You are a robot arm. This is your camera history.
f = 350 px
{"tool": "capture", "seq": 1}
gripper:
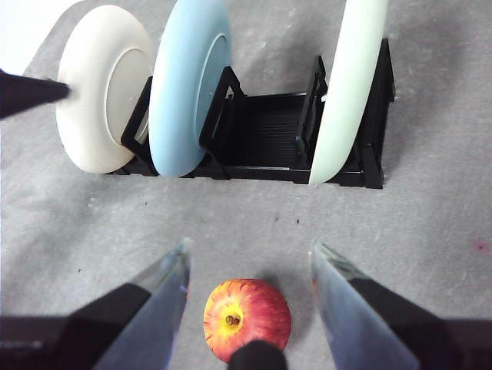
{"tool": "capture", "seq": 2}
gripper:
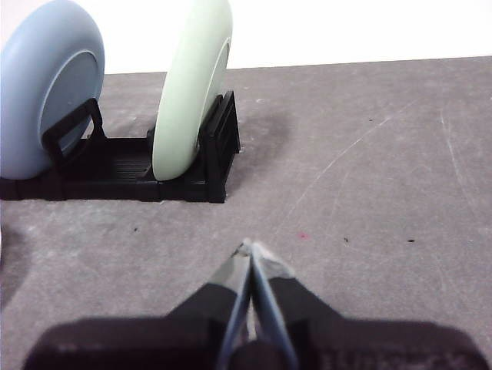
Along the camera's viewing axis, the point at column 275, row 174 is 15.6 in out.
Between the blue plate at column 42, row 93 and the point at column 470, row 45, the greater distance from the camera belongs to the point at column 470, row 45.
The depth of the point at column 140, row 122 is 21.9 in.
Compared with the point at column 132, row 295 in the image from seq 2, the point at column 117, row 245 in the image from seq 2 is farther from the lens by 1.9 in.
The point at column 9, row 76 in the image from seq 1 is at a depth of 12.4 in.
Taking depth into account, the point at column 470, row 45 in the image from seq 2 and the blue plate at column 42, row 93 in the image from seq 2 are 28.9 in apart.
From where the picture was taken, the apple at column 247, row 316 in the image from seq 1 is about 10.7 in away.
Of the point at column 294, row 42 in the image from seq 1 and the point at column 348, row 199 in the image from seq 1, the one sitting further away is the point at column 294, row 42 in the image from seq 1.
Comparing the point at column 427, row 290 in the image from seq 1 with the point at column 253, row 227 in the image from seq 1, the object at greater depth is the point at column 253, row 227 in the image from seq 1.
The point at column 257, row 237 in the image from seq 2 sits 12.3 in from the camera.
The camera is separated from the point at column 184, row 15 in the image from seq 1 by 11.1 in.
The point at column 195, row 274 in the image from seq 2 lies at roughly 11.1 in from the camera.
